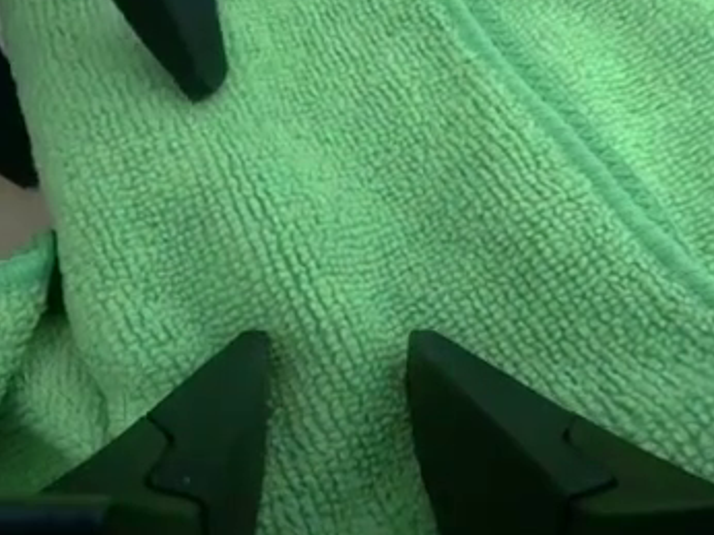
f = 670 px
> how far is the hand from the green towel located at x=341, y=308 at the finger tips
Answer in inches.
0.3 inches
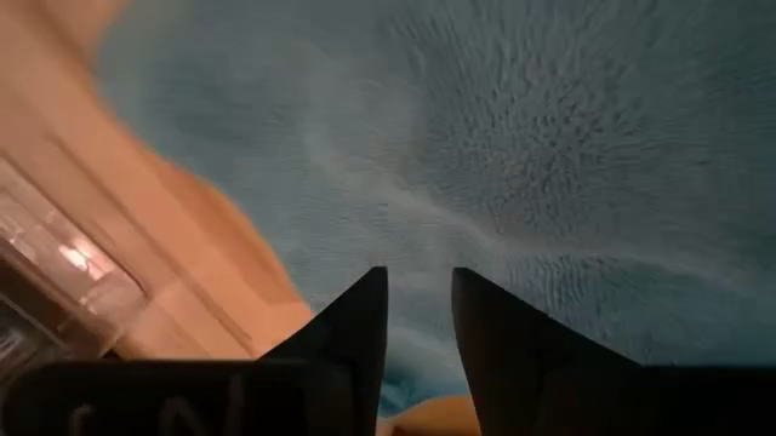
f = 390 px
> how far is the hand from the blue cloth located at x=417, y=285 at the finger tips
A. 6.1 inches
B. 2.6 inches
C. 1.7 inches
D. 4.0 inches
C. 1.7 inches
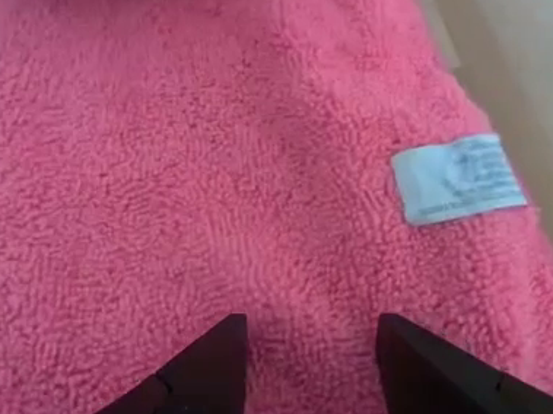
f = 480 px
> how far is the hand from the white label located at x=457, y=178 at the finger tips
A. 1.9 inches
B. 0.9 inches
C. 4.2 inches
A. 1.9 inches
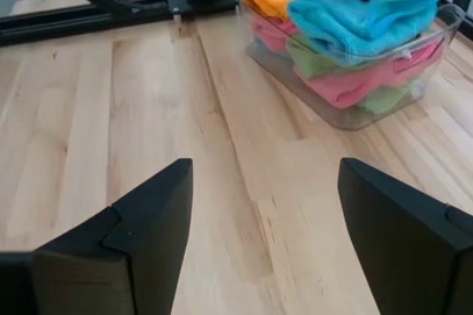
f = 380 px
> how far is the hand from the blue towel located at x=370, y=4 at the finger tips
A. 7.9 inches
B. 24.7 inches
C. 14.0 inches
C. 14.0 inches
